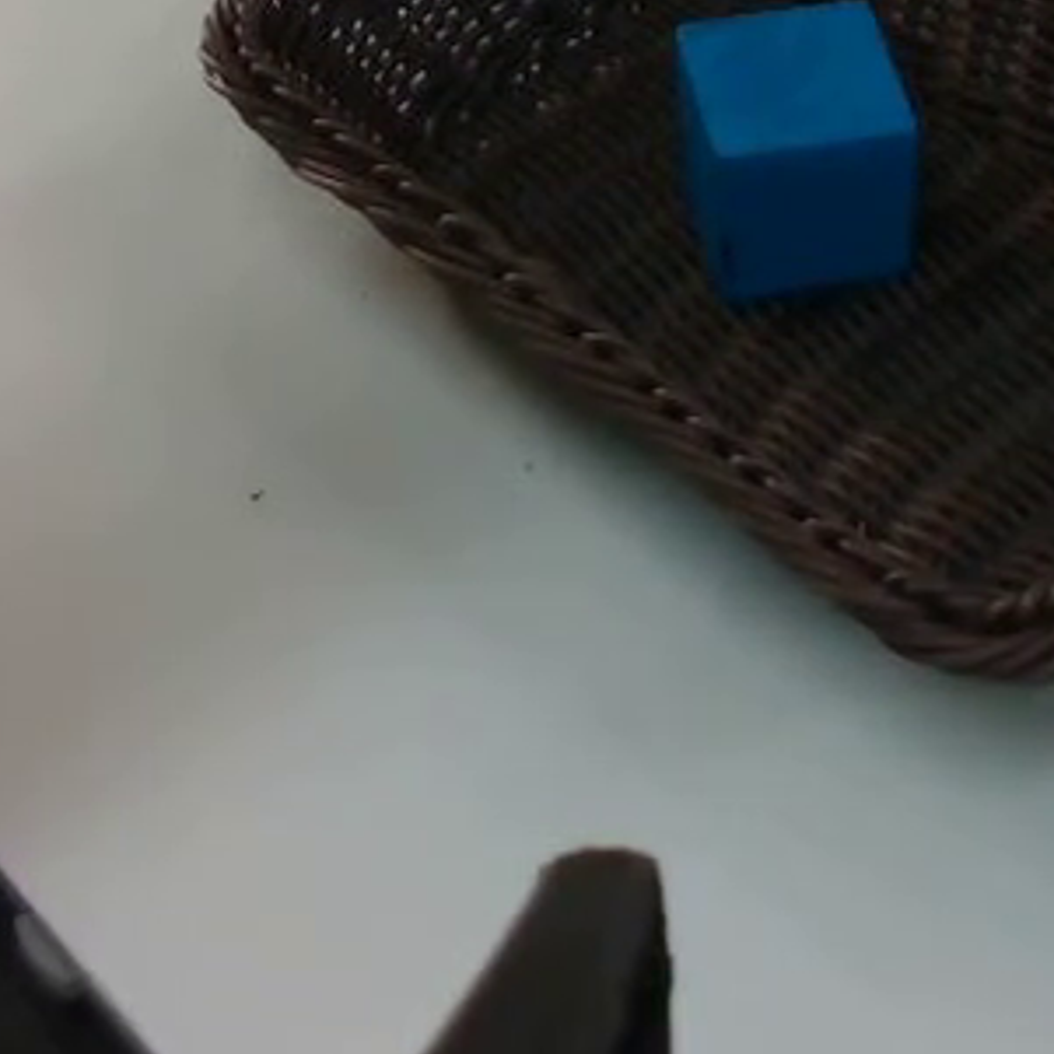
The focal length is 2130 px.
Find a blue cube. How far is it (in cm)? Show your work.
Location: (793, 145)
Endpoints: (781, 12), (822, 292)
Apparent size = sqrt((822 - 781)^2 + (292 - 12)^2) = 283 px
Physical size: about 7.0 cm
Distance from the camera = focal length * physical size / apparent size = 2130 * 7.0 / 283 = 52.7 cm
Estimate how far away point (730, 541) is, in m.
0.499
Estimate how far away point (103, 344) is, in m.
0.546
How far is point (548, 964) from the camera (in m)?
0.100
